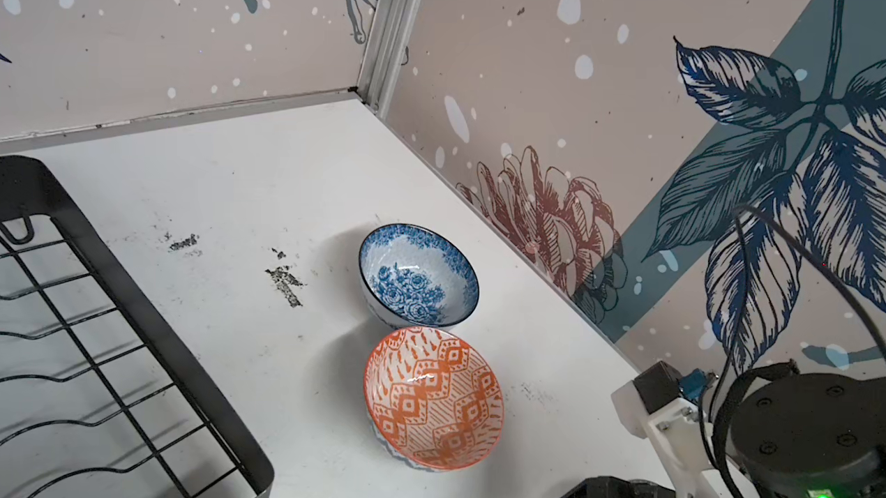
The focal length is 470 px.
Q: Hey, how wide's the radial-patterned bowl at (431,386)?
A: My estimate is 0.110 m.
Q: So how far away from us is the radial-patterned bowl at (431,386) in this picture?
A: Roughly 0.407 m from the viewpoint.
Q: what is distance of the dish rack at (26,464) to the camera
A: Around 0.266 m.
